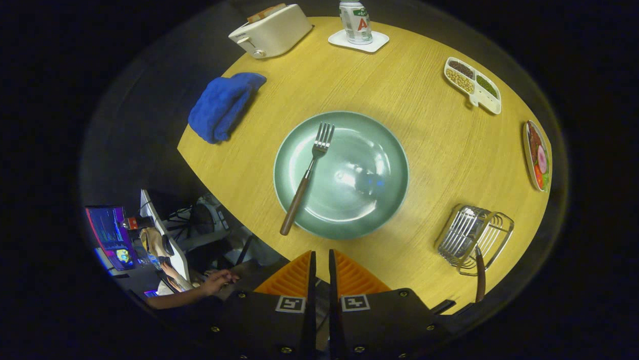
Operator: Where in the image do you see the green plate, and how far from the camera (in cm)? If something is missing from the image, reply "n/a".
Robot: column 386, row 211, 21.6 centimetres
